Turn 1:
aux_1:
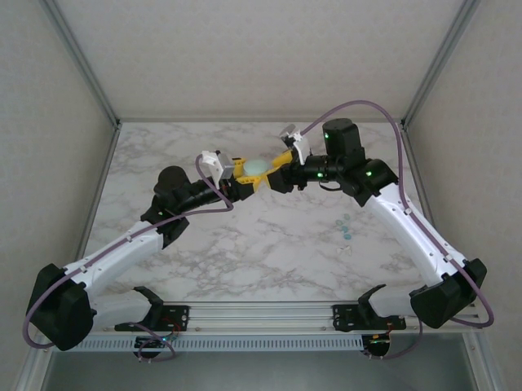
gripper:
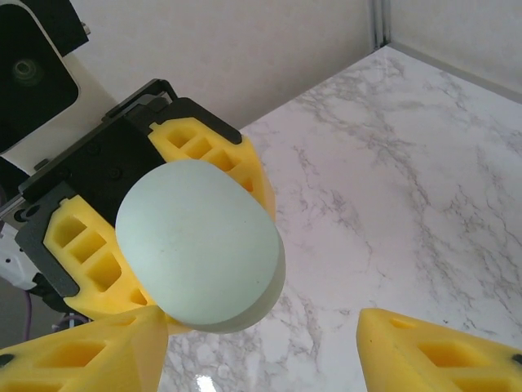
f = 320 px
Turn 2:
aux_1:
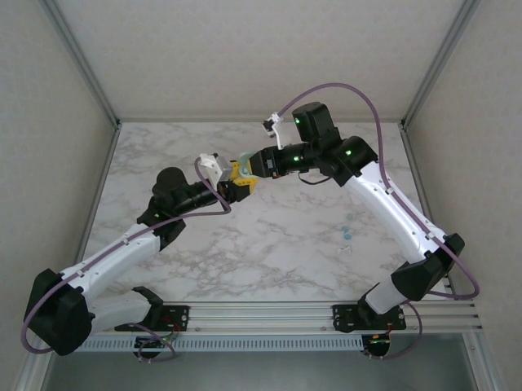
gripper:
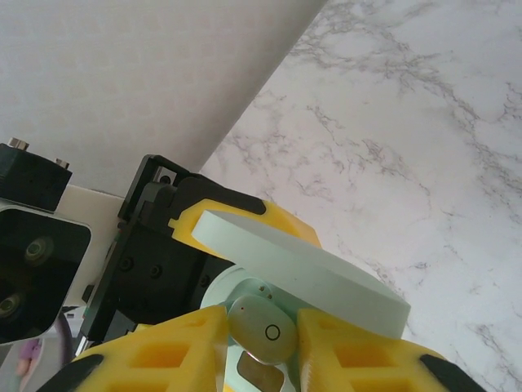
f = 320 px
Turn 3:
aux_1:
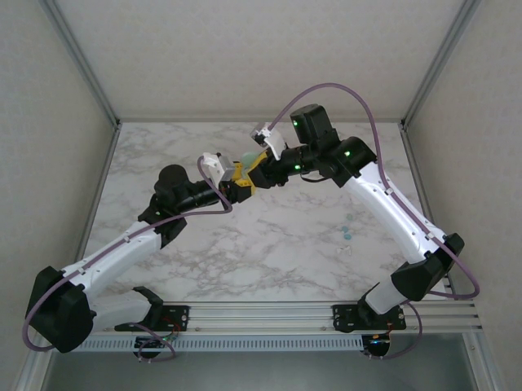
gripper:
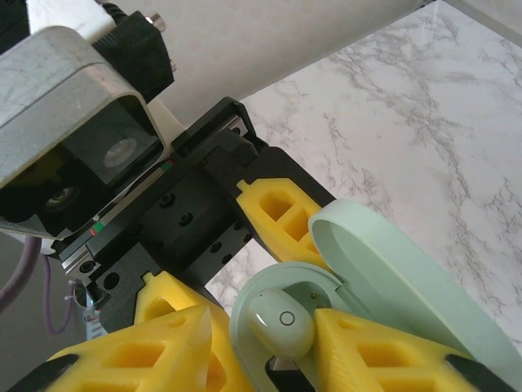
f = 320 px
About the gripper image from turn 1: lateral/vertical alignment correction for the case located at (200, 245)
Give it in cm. left: 1.6 centimetres, up: 2.4 centimetres
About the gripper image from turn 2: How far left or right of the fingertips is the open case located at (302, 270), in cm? right: 0.8 centimetres
